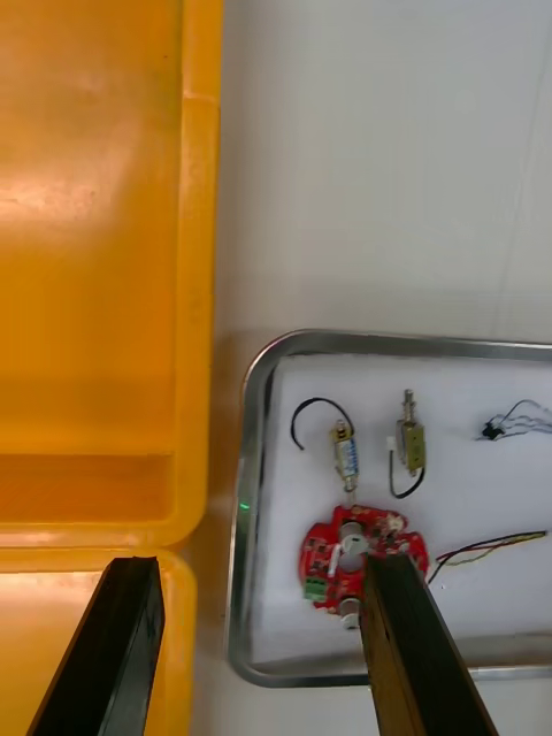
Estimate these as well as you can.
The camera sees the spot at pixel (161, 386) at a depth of 28cm.
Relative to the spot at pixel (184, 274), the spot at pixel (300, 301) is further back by 8cm.
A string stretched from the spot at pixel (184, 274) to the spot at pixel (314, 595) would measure 24cm.
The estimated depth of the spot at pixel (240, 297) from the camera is 28cm.
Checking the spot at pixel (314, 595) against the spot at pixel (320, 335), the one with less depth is the spot at pixel (320, 335).
